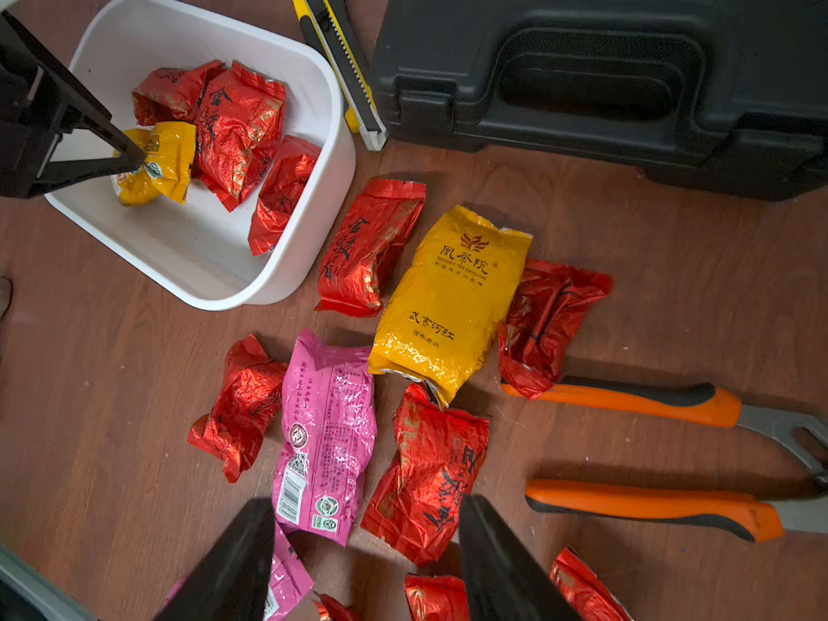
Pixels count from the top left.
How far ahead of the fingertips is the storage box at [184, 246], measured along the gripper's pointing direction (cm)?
23.4 cm
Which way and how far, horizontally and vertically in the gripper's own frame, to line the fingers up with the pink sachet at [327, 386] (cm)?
2.8 cm to the left; 4.8 cm down
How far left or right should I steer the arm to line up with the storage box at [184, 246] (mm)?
159 mm to the left
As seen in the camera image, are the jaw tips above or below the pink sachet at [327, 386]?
below
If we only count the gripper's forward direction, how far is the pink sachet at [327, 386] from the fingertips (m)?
0.118 m
